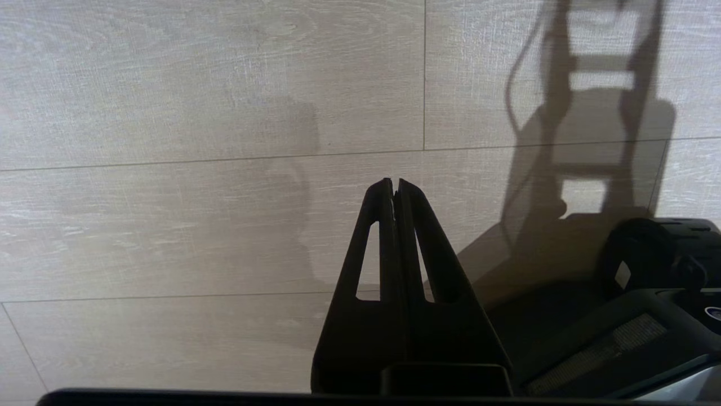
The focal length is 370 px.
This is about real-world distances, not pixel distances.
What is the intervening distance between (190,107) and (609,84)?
1.549 feet

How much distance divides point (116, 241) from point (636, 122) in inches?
26.30

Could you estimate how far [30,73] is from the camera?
0.409 m

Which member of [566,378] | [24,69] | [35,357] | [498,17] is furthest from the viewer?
[35,357]

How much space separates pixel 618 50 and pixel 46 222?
2.383 ft

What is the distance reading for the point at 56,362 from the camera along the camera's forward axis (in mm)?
581

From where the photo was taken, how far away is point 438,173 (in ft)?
1.462

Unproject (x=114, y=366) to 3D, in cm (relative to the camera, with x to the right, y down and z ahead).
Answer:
(-39.8, 25.8, 58.1)

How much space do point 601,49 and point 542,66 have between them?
6.2 cm

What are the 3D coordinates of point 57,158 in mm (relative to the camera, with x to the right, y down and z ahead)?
(-376, -60, 448)

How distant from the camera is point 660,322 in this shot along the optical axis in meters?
0.273

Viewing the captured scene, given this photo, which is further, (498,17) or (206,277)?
(206,277)

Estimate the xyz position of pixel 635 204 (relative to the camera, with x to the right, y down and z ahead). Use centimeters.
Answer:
(34.4, -0.2, 45.6)

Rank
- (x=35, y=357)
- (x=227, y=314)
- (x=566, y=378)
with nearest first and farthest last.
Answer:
(x=566, y=378)
(x=227, y=314)
(x=35, y=357)

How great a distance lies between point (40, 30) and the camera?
39.1cm

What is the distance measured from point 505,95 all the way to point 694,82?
204 millimetres

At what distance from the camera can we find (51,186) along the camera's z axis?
0.463 metres

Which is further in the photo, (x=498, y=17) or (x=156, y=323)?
(x=156, y=323)

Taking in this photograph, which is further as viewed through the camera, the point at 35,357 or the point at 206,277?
the point at 35,357

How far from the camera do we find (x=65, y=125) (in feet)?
1.417

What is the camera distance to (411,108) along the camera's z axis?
41.6 cm

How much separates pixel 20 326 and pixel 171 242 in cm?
30.5

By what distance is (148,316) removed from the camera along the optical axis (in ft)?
1.771
